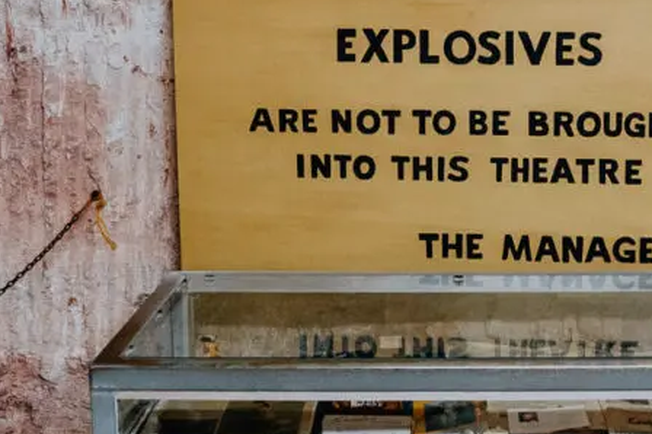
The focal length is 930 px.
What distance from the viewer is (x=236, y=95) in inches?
97.6

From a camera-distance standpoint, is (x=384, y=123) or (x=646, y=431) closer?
(x=646, y=431)

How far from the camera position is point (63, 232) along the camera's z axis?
266 centimetres

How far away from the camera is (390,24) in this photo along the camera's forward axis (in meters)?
2.38

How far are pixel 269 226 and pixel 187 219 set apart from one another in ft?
0.73

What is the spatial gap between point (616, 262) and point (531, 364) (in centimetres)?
73

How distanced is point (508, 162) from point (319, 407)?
785 millimetres

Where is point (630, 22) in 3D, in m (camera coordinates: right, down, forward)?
(0.78, -0.49, 2.27)

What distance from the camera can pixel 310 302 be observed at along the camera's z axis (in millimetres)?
2418

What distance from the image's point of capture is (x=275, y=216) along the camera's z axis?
2.54 m

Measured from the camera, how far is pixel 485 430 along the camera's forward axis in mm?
2036

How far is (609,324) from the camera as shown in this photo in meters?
2.25

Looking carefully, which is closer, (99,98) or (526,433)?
(526,433)

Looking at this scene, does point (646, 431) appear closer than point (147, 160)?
Yes

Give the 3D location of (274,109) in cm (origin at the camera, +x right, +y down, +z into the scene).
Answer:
(-13, -28, 248)

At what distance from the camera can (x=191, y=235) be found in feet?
8.49

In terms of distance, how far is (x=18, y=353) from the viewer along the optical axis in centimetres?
280

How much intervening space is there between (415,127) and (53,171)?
1.00 meters

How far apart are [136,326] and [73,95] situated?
77cm

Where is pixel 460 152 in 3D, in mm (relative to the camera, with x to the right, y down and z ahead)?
(354, -169, 2421)

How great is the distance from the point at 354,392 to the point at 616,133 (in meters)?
1.02
